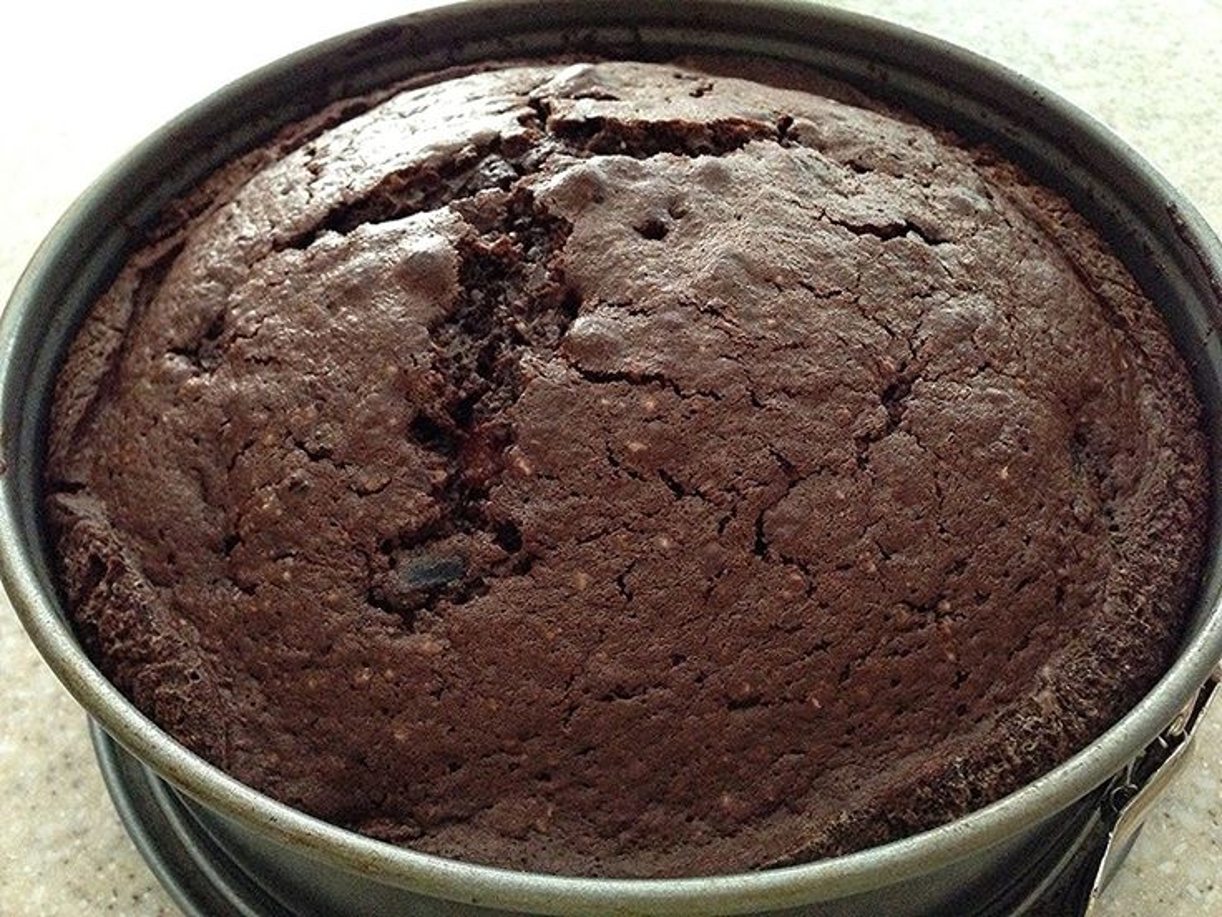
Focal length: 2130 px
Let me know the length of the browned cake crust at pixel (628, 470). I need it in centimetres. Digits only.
22.0

